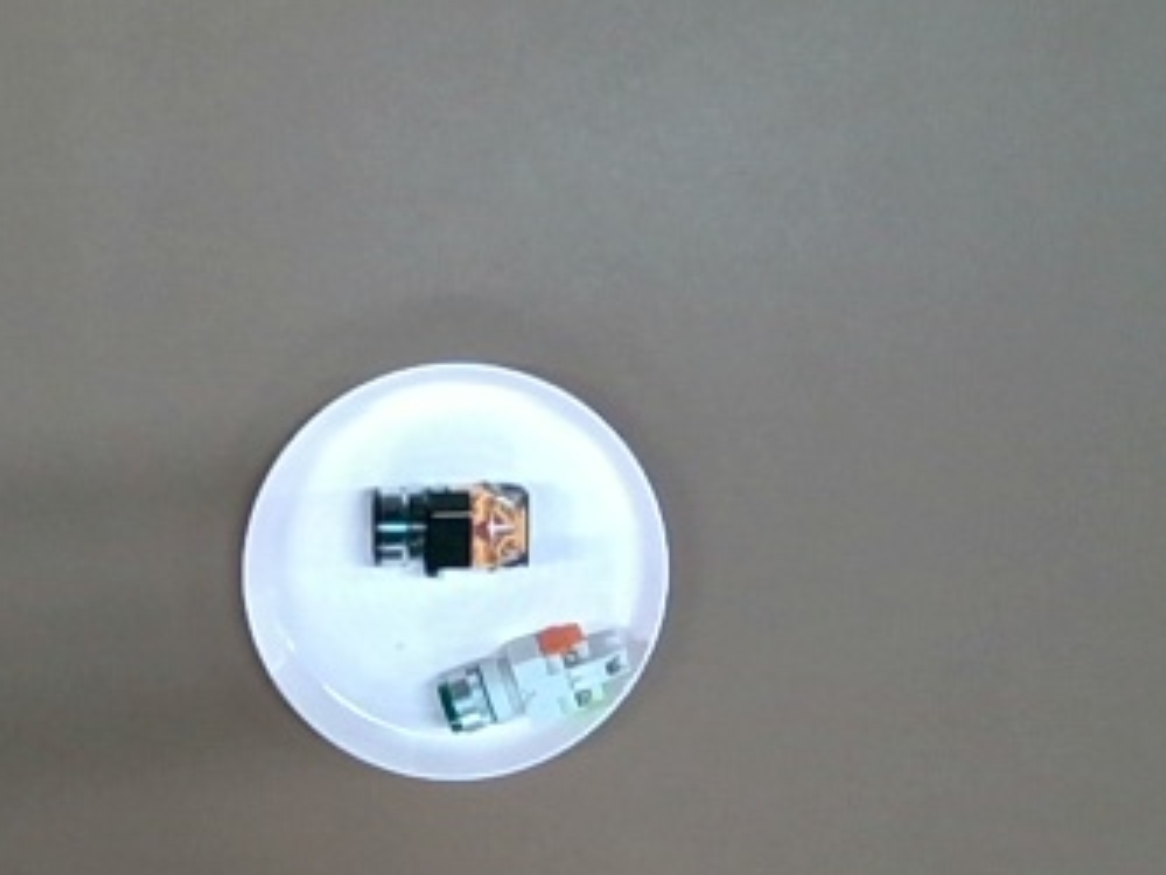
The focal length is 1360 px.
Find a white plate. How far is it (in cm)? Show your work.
Position in the image: (355, 635)
Endpoints: (243, 572), (667, 572)
Size in the image = 667 − 243 = 424 px
Real size ≈ 18.6 cm
Distance from the camera = focal length × real size / size in the image = 1360 × 18.6 / 424 = 59.7 cm
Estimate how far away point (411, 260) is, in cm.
57.8
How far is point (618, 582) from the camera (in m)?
0.606
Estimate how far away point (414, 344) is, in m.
0.586
